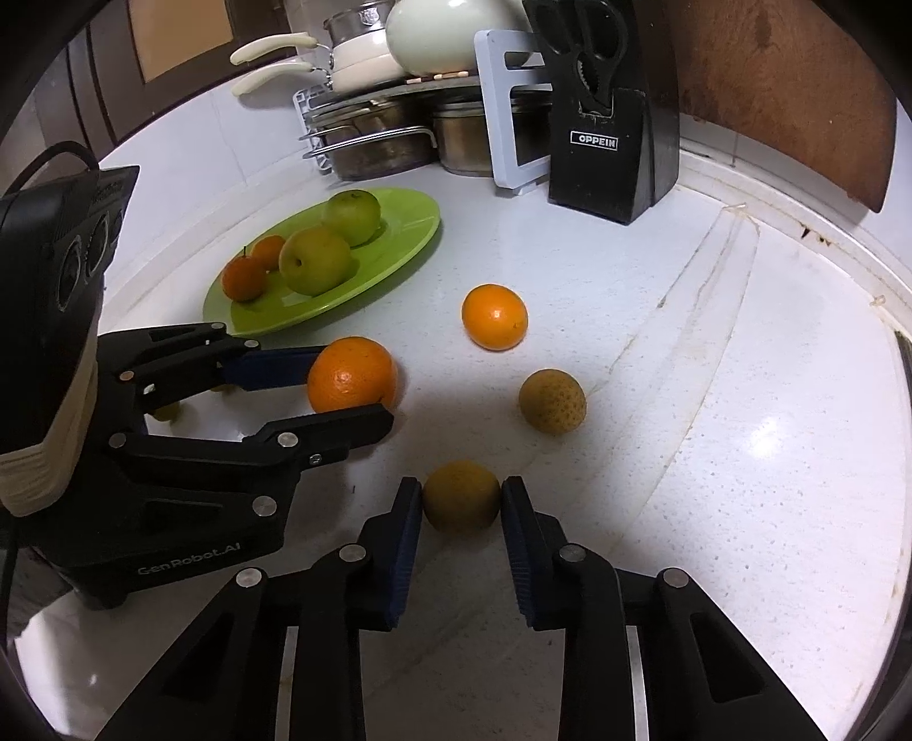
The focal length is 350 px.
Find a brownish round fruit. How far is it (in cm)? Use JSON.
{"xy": [552, 401], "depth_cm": 13.4}
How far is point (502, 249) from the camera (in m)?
0.240
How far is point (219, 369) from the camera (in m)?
0.131
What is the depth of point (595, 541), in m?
0.116
